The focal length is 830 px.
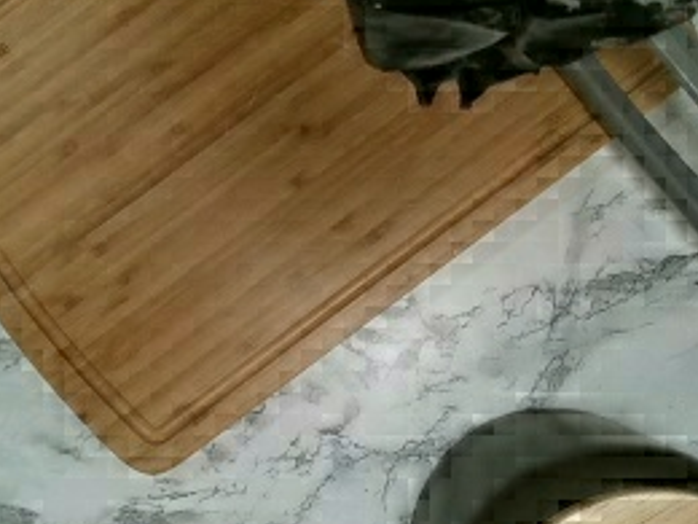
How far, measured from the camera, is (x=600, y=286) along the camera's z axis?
0.485m

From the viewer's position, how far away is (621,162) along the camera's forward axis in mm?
489

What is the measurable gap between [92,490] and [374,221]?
224 mm

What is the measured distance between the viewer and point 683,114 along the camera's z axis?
0.489m

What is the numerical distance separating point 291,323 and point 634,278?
0.650ft

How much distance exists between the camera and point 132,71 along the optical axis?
18.57 inches

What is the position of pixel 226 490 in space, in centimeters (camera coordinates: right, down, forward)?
(-7.0, 13.1, 47.9)

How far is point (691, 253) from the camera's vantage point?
0.486 m

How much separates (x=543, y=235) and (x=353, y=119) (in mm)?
129

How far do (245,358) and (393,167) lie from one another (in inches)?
5.39

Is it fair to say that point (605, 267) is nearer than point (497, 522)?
No

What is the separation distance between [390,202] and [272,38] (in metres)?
0.117

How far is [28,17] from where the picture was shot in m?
0.474

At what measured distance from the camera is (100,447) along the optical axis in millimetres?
474

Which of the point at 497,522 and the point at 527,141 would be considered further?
the point at 527,141

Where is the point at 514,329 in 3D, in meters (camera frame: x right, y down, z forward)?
(0.095, 0.038, 0.484)

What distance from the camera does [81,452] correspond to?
475 mm

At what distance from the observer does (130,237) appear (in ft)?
1.537

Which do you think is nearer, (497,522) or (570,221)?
(497,522)

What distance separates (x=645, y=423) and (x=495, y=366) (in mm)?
88

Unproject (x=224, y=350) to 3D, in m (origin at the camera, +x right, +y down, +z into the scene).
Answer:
(-0.071, 0.050, 0.469)
